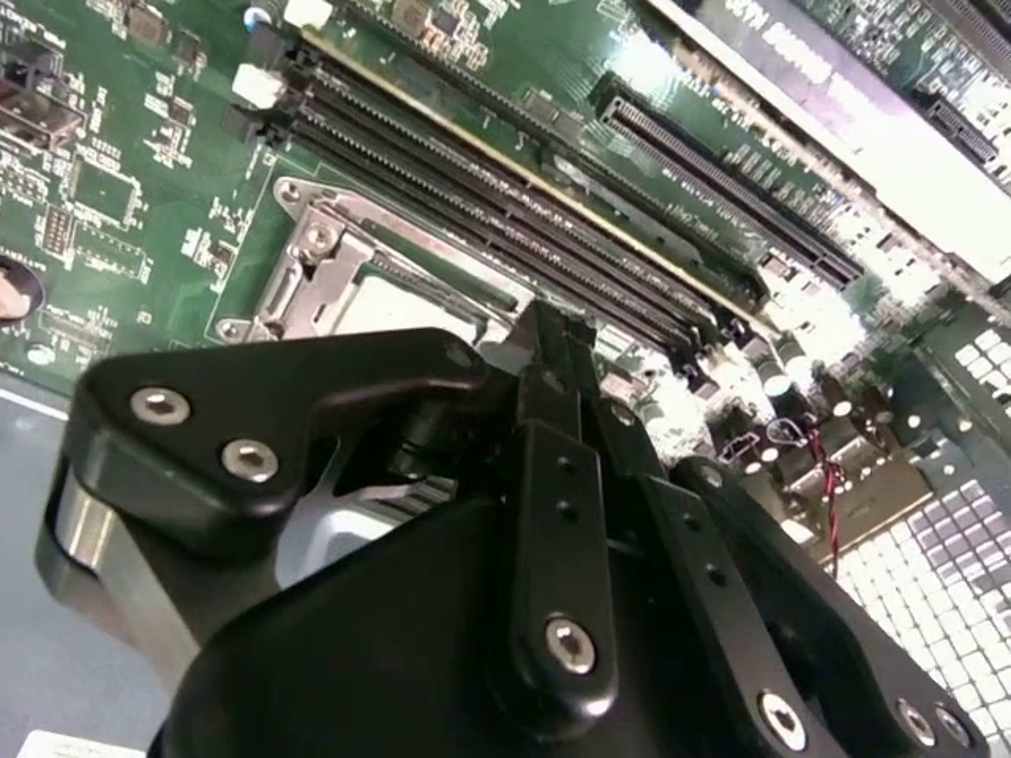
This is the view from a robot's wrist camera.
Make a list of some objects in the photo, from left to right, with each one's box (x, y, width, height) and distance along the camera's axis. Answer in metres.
green motherboard: [0, 0, 1011, 395], 0.182 m
black expansion slot: [253, 0, 515, 310], 0.176 m
black RAM slot: [291, 122, 395, 227], 0.169 m
black expansion slot: [305, 98, 385, 243], 0.171 m
black RAM slot: [310, 88, 396, 242], 0.174 m
black expansion slot: [596, 74, 268, 217], 0.153 m
red and black wire: [809, 430, 36, 148], 0.220 m
black expansion slot: [913, 92, 85, 72], 0.150 m

